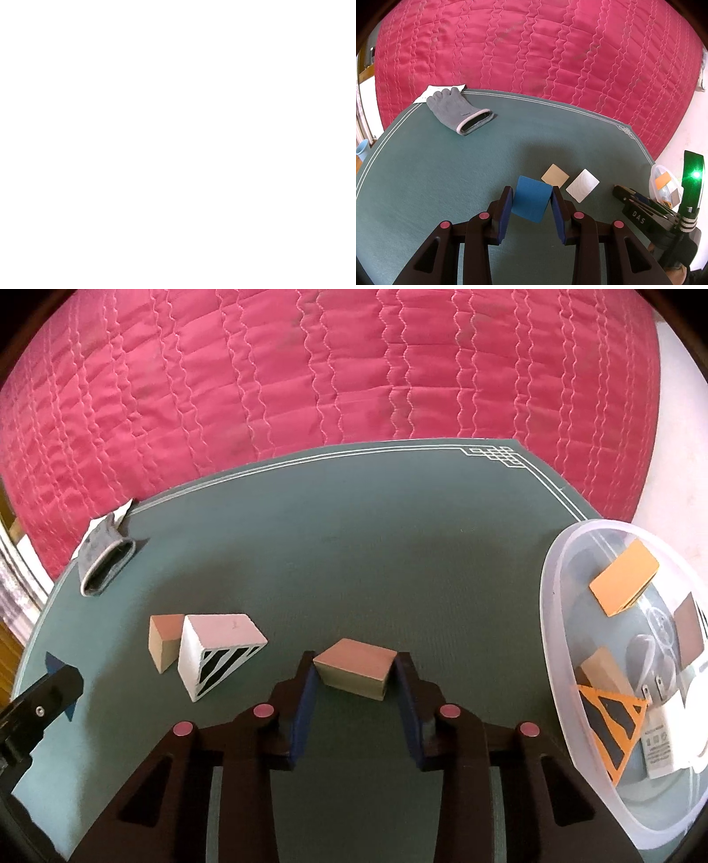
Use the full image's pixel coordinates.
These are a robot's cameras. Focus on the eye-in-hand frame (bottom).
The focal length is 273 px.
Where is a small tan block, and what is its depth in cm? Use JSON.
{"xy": [164, 641], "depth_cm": 13.2}
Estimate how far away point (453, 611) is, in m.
0.147
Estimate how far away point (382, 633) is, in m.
0.144
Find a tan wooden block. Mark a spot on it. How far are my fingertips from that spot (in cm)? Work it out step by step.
Where the fingertips would meet: at (357, 662), depth ≈ 12.9 cm
Tan wooden block: at (355, 673), depth ≈ 10.7 cm
Ahead = object depth - fingertip depth = 10.7 - 12.9 = -2.2 cm
Right of the fingertips ≈ -0.1 cm
Down from the fingertips ≈ -0.2 cm
Total distance = √(ahead² + right² + down²) = √((-2.2)² + (-0.1)² + (-0.2)²) = 2.2 cm
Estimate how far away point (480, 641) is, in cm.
13.2
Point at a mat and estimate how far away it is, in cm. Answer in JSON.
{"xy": [355, 563], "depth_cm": 18.2}
